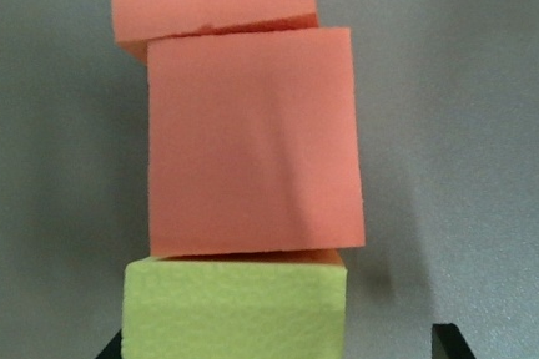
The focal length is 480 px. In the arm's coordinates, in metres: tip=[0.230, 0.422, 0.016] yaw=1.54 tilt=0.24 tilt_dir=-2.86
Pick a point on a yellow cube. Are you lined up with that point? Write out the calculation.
Yellow cube: at (233, 357)
Spot straight below the gripper: (291, 334)
Error right in the picture ≈ -0.009 m
Error up in the picture ≈ 0.006 m, ignoring height (the point only appears below the landing spot because of the viewpoint)
Picture right, in the arm's axes = (cos(yaw), sin(yaw)) = (cos(1.54), sin(1.54)) = (0.031, 1.000)
Picture up, in the arm's axes = (-sin(yaw), cos(yaw)) = (-1.000, 0.031)
Move = error right * picture right + error up * picture up = -0.009 * (0.031, 1.000) + 0.006 * (-1.000, 0.031) = (-0.006, -0.009) m
Goal = tip + move = (0.230, 0.422) + (-0.006, -0.009) = (0.224, 0.413) m
Distance to move = sqrt((-0.006)^2 + (-0.009)^2) = 0.011 m
Lined up (within 0.02 m)? 0.011 < 0.02, so yes
